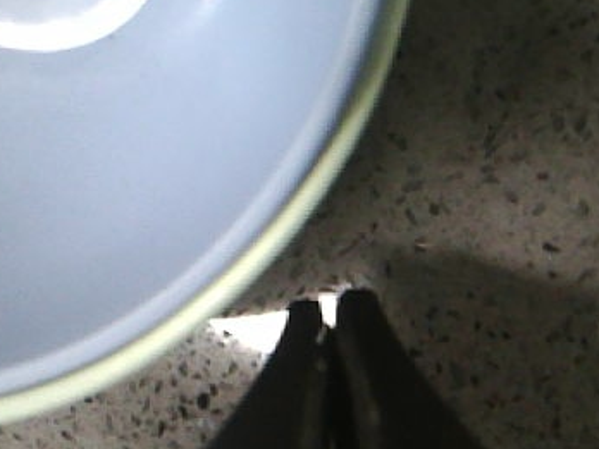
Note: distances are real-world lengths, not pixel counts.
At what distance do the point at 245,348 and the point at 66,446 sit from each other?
4.0cm

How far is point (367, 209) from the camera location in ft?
0.505

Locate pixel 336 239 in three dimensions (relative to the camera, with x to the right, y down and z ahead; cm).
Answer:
(0.7, 0.3, 15.5)

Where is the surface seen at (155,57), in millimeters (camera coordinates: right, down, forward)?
(-27, -31, 157)

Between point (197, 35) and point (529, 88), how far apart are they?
0.200 ft

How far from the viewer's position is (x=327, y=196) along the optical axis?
0.511 feet

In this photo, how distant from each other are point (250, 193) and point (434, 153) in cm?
5.8

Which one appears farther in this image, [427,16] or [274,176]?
[427,16]

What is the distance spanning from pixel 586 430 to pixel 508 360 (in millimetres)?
16

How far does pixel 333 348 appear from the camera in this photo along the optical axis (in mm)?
100

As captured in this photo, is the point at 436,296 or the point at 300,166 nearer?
the point at 300,166

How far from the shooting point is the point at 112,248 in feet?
0.425

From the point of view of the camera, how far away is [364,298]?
4.53 inches

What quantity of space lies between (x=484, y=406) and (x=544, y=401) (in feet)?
0.033

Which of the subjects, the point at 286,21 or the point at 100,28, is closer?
the point at 286,21

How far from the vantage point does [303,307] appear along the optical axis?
0.110m

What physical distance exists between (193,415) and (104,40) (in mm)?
73

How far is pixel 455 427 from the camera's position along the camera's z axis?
83mm

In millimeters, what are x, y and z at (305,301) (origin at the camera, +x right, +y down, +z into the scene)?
(1, 10, 113)

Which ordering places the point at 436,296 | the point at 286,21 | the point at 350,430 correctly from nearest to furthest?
the point at 350,430
the point at 286,21
the point at 436,296

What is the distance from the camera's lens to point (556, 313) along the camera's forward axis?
14.6 cm

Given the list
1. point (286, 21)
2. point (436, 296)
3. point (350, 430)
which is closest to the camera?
point (350, 430)

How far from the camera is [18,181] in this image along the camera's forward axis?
150 mm
